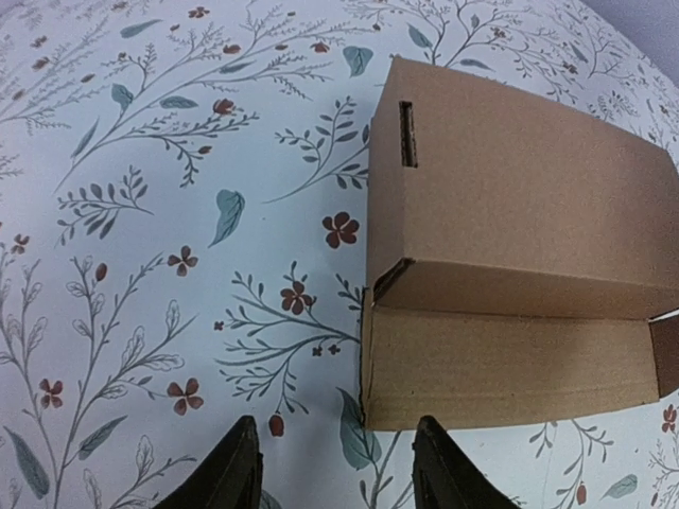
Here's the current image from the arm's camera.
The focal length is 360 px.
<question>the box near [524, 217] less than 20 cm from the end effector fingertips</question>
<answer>yes</answer>
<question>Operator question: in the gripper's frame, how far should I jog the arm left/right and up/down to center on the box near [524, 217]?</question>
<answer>right: 6.1 cm, up: 5.1 cm</answer>
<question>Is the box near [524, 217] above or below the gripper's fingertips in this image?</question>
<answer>above</answer>
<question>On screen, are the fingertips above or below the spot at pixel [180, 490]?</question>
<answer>above</answer>
